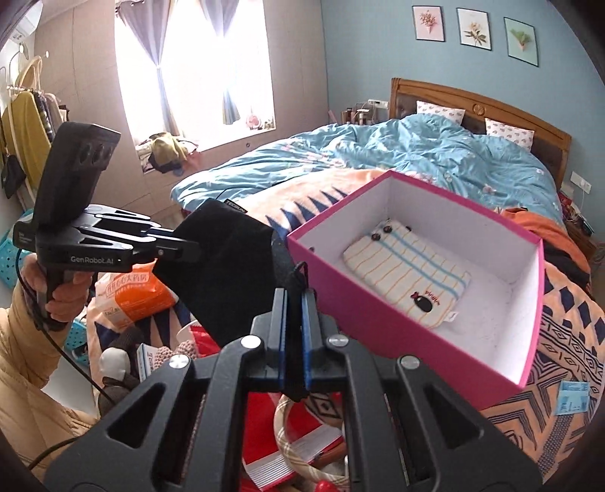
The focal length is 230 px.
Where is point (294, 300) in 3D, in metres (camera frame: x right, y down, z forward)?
(0.001, 0.031, 0.111)

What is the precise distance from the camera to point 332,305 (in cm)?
25.0

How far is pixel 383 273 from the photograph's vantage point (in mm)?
310

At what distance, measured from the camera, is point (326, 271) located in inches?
8.77

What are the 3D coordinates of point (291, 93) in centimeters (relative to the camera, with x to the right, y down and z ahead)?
(-1.9, -157.0, 221.6)

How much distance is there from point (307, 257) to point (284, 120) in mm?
2484

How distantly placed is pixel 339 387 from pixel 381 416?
0.076 ft

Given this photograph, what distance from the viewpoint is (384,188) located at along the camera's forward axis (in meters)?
0.37

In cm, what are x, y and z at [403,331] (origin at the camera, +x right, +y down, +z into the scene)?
(9.4, 8.0, 16.9)

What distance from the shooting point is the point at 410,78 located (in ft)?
5.30

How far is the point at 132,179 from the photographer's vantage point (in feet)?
5.30

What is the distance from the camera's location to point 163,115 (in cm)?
175.8

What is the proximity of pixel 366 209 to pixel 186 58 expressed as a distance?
92.82 inches

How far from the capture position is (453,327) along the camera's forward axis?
231 mm

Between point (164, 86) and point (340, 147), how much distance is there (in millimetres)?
1815

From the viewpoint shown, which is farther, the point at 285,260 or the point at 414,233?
the point at 414,233

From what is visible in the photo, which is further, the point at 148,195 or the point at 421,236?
the point at 148,195

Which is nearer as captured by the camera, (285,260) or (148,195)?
(285,260)

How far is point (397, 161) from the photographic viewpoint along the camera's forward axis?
934 mm

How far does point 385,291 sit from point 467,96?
2032mm

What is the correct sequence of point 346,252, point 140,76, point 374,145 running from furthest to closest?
point 140,76, point 374,145, point 346,252

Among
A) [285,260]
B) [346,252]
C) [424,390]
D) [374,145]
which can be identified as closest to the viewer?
[424,390]

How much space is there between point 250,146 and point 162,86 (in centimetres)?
114.3
